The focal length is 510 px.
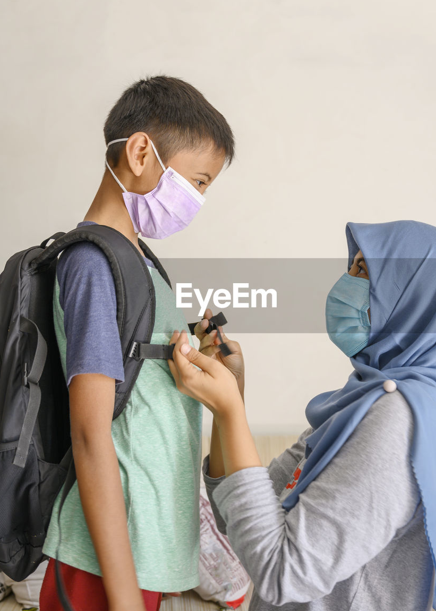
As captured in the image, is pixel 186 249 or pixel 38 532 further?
pixel 186 249

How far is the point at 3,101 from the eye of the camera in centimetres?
196

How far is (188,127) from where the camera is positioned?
3.13ft

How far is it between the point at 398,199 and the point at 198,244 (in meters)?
0.83

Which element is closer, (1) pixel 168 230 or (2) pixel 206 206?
(1) pixel 168 230

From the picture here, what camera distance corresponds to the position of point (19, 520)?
33.7 inches

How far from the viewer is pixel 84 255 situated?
0.80 meters

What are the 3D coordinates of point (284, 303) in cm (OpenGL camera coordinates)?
(28, 1, -212)

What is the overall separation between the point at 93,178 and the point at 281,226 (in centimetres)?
77

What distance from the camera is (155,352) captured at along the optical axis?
861 millimetres

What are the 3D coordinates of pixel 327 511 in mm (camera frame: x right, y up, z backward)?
(165, -309, -772)

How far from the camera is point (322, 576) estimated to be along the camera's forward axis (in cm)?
77

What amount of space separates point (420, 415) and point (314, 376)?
1387 mm

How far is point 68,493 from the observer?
85 cm

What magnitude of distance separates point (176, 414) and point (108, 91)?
1.51m

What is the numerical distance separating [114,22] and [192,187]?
1345 mm

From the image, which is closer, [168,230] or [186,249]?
[168,230]

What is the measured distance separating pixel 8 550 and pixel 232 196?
151 cm

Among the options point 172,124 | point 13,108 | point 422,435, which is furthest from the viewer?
point 13,108

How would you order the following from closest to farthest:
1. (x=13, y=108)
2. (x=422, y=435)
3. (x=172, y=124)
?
(x=422, y=435)
(x=172, y=124)
(x=13, y=108)

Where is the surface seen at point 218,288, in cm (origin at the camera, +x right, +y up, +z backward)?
(0, 7, -209)

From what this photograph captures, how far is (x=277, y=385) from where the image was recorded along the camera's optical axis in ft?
7.00

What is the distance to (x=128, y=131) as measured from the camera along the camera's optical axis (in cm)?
96
